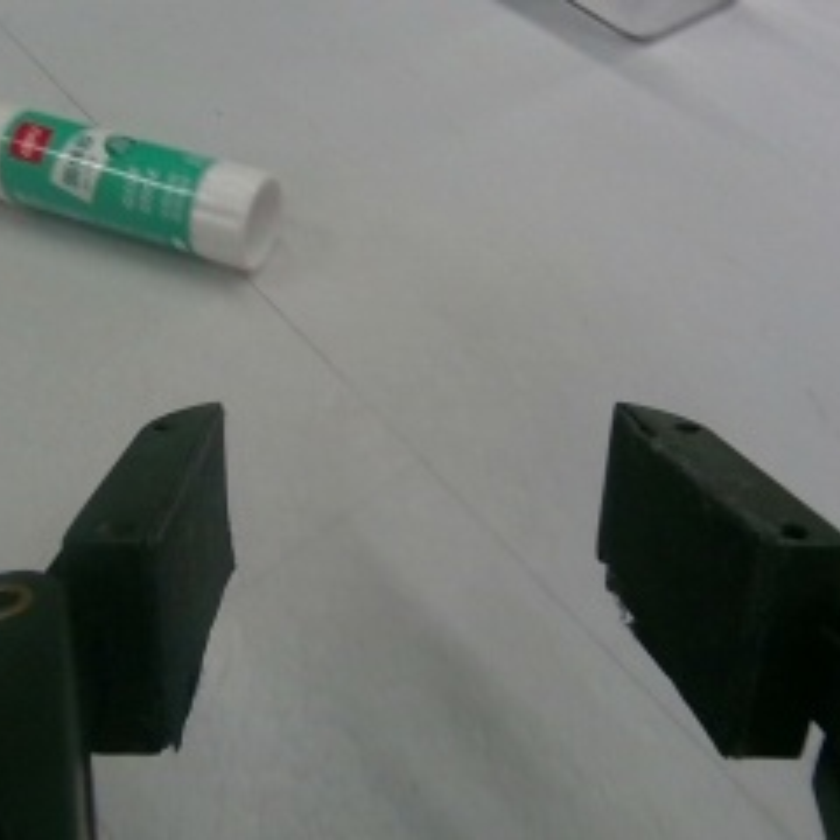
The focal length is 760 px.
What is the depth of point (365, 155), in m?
0.230
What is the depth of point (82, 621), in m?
0.070
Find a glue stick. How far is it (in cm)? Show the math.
Location: (176, 201)
Edge pixels: (84, 223), (111, 133)
Apparent size = √((111 - 84)² + (223 - 133)²) = 94 px
Real size ≈ 2.4 cm
Depth = focal length · real size / apparent size = 760 · 2.4 / 94 = 19.4 cm
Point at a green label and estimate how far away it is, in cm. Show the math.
Location: (85, 173)
Edge pixels: (89, 221), (113, 133)
Apparent size = √((113 - 89)² + (221 - 133)²) = 91 px
Real size ≈ 2.3 cm
Depth = focal length · real size / apparent size = 760 · 2.3 / 91 = 19.2 cm
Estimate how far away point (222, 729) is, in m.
0.140
